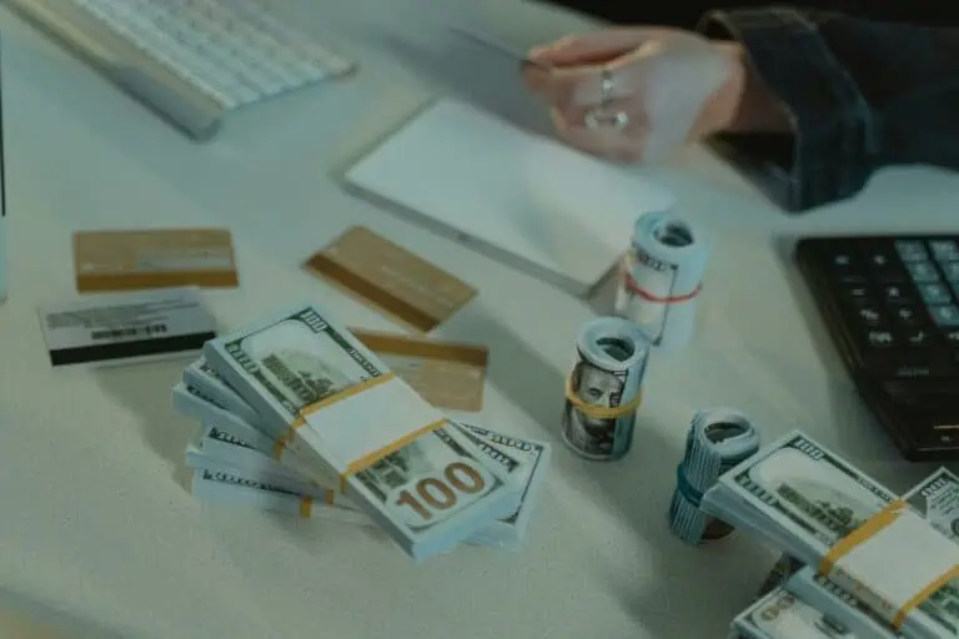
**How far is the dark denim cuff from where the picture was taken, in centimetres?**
104.7 centimetres

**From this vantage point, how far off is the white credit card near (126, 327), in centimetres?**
91.6 centimetres

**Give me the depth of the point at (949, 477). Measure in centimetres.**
86.4 centimetres

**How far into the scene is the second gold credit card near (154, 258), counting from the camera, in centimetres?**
95.7 centimetres

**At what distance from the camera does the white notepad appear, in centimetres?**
102.7 centimetres

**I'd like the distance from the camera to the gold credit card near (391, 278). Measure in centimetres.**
96.5 centimetres

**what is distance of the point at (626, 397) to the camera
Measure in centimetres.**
86.1 centimetres

